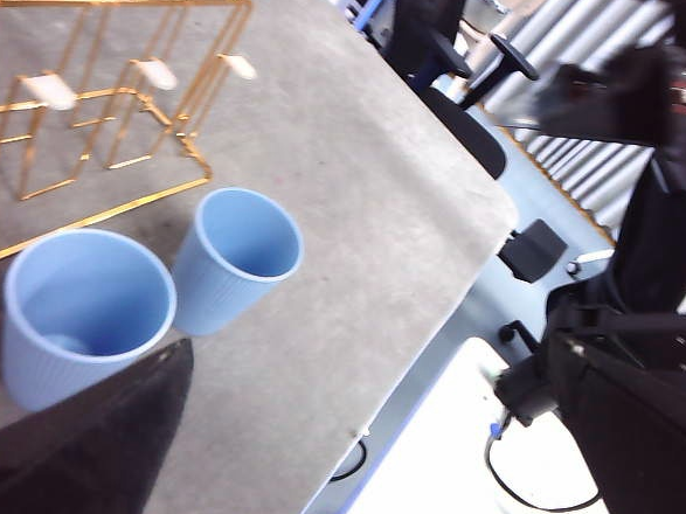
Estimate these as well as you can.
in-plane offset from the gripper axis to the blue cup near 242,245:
left by 0.105 metres, then down by 0.079 metres
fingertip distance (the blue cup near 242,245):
0.318 metres
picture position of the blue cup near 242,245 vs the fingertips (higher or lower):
higher
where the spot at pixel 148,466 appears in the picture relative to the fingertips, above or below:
below
